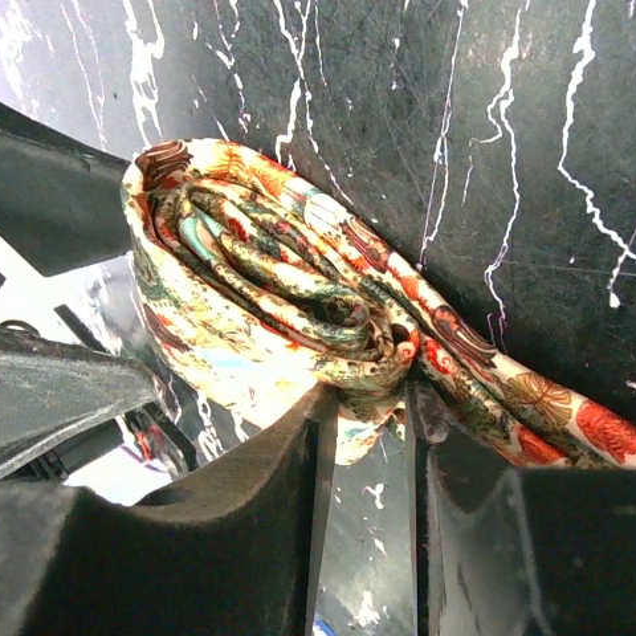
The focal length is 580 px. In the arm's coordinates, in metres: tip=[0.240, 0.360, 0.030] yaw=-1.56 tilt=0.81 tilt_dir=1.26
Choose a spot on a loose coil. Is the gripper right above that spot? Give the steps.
Loose coil: pixel (260, 290)
Spot straight below the gripper: (368, 391)
Error right in the image: about -0.021 m
Error up in the image: about 0.028 m
Image right, in the arm's axes = (cos(yaw), sin(yaw)) = (cos(-1.56), sin(-1.56)) = (0.011, -1.000)
Image up, in the arm's axes = (-sin(yaw), cos(yaw)) = (1.000, 0.011)
Move = error right * image right + error up * image up = -0.021 * (0.011, -1.000) + 0.028 * (1.000, 0.011) = (0.028, 0.021) m
Goal = tip + move = (0.240, 0.360) + (0.028, 0.021) = (0.268, 0.381) m
Distance to move = sqrt(0.028^2 + 0.021^2) = 0.035 m
Lined up (within 0.02 m)? 0.035 >= 0.02, so no
